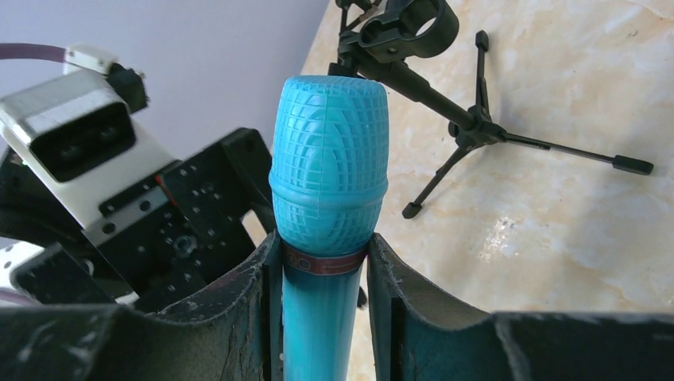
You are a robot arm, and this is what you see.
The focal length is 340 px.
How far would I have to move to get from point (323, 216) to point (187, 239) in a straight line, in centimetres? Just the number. 11.3
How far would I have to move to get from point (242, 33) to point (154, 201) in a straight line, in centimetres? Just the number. 58.9
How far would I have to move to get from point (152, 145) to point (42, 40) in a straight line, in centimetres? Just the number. 54.3
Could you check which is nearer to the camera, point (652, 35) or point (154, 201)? point (154, 201)
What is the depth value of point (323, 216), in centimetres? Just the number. 11.9
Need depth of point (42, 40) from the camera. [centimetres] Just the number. 53.5
